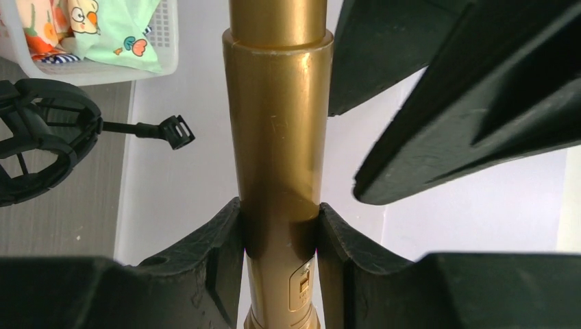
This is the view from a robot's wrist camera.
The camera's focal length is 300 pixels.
distance from camera to the surface at x=305, y=184?
Answer: Approximately 10.1cm
Which one is more distant from the lens: the surface at x=575, y=233 or the surface at x=81, y=77?
Answer: The surface at x=575, y=233
what is distance of the surface at x=142, y=141 to the camera
Answer: Approximately 67.9cm
How far off is the surface at x=326, y=92 from whoever took this picture?
Answer: Approximately 9.0cm
Is the surface at x=307, y=140 set back farther from the camera than the surface at x=472, y=110?
Answer: Yes
For the log: distance between the surface at x=575, y=233 and the surface at x=472, y=110?
Answer: Approximately 78.6cm
